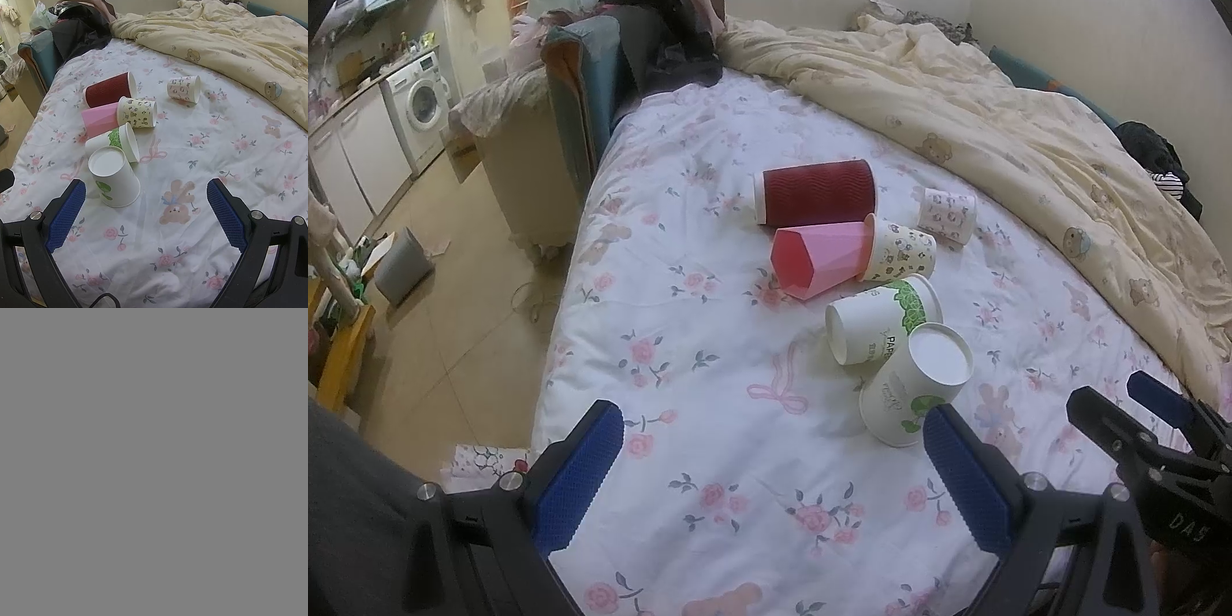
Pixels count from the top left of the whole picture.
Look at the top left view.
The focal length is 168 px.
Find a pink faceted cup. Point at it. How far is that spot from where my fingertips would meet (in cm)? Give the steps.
Where the fingertips would meet: at (147, 181), depth ≈ 12.9 cm
Pink faceted cup: at (99, 119), depth ≈ 32.6 cm
Ahead = object depth - fingertip depth = 32.6 - 12.9 = 19.7 cm
Right of the fingertips ≈ -9.3 cm
Down from the fingertips ≈ -6.9 cm
Straight-line distance = sqrt(ahead^2 + right^2 + down^2) = sqrt(19.7^2 + (-9.3)^2 + (-6.9)^2) = 22.9 cm
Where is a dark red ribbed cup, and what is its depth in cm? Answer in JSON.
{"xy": [109, 90], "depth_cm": 37.4}
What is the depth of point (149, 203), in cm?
24.6
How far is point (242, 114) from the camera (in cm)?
33.4
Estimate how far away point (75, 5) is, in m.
0.881
